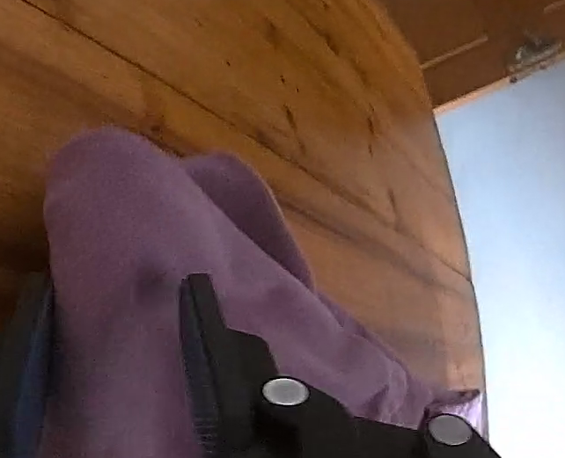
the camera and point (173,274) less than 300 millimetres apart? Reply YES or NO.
YES
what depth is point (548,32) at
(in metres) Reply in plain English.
From the lens, point (548,32) is about 1.35 metres away.
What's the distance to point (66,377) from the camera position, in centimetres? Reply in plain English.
From where the picture was taken, point (66,377) is about 11 centimetres away.
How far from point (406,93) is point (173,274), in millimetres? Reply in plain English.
The vector from point (173,274) to point (406,93) has a length of 584 millimetres.
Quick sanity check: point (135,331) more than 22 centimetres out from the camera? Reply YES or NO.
NO
